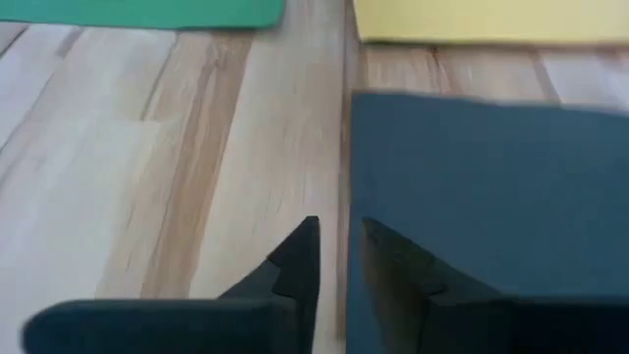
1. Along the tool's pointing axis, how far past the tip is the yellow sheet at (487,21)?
194 mm.
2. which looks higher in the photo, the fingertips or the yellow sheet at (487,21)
The yellow sheet at (487,21).
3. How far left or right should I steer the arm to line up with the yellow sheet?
132 mm to the right.
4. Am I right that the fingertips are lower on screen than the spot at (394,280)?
No.
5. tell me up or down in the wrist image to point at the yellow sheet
Up.
